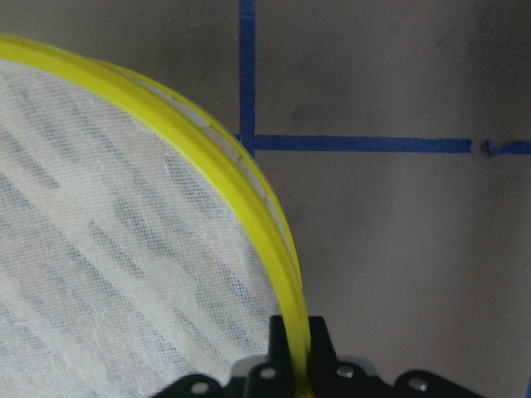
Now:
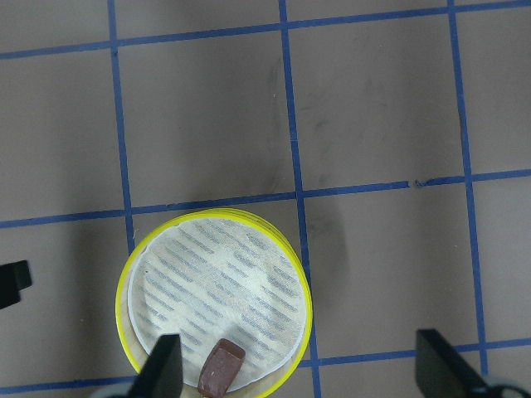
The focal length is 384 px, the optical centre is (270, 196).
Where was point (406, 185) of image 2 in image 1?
[467, 148]
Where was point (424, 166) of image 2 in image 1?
[509, 113]
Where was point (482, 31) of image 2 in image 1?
out of view
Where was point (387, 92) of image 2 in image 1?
out of view
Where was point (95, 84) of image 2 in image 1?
out of view
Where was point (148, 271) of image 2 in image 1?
out of view
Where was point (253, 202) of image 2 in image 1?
hidden
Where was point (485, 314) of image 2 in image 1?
out of view
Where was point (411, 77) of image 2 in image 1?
out of view
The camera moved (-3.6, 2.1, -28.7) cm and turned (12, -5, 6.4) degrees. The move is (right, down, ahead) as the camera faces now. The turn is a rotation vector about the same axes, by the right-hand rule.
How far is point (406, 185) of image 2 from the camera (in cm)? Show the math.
Same point in image 1: (467, 148)
Lens distortion: small
Without the rotation = (467, 148) rotated by (-12, 5, -6.4) degrees = (507, 204)
Shift in x = 507 - 406 = 101 px
Pixels from centre = 507 - 270 = 237 px
Depth = (focal length * move right - pixels from centre * move ahead) / shift = (384 * (-3.6) - 237 * (-28.7)) / 101 = (-1382.4 - (-6801.9)) / 101 = 5419.5 / 101 = 53.7 cm
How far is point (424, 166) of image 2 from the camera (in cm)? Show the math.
Same point in image 1: (509, 113)
Lens distortion: small
Without the rotation = (509, 113) rotated by (-12, 5, -6.4) degrees = (543, 164)
Shift in x = 543 - 424 = 119 px
Pixels from centre = 543 - 270 = 273 px
Depth = (focal length * move right - pixels from centre * move ahead) / shift = (384 * (-3.6) - 273 * (-28.7)) / 119 = (-1382.4 - (-7835.1)) / 119 = 6452.7 / 119 = 54.2 cm
